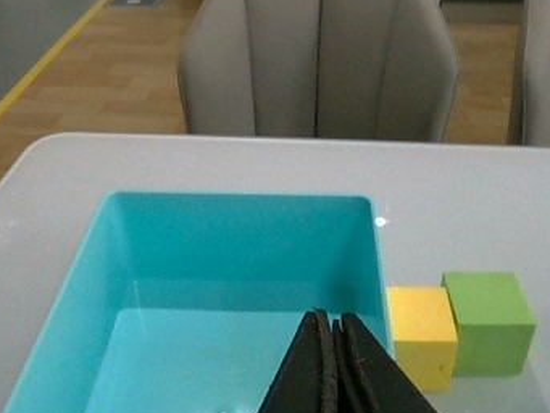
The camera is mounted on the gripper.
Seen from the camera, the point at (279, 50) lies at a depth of 95.2 centimetres.
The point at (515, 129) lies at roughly 98.0 centimetres from the camera.
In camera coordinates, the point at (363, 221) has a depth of 55.7 centimetres.
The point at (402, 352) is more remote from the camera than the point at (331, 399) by 41.0 centimetres.
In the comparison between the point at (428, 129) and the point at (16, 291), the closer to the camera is the point at (16, 291).
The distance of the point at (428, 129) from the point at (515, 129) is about 14.5 centimetres.
